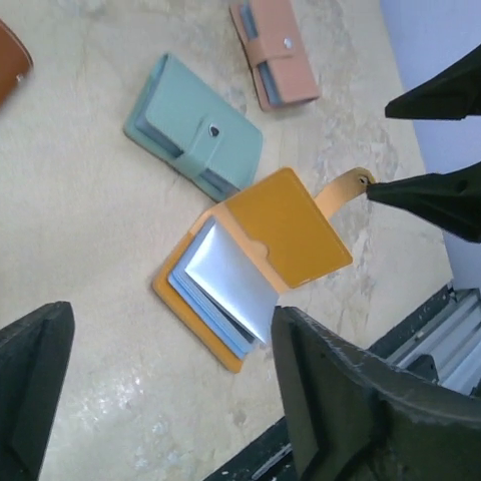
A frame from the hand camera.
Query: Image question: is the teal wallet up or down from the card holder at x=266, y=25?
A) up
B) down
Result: B
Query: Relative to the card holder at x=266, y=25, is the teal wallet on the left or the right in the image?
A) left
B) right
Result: A
